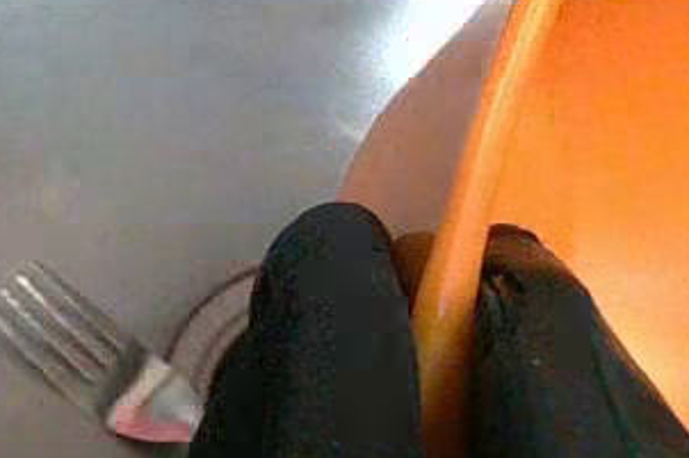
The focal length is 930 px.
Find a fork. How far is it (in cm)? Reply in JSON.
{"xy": [85, 356], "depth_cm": 22.7}
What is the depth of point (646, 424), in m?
0.065
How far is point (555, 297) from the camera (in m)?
0.074
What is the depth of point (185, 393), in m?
0.232
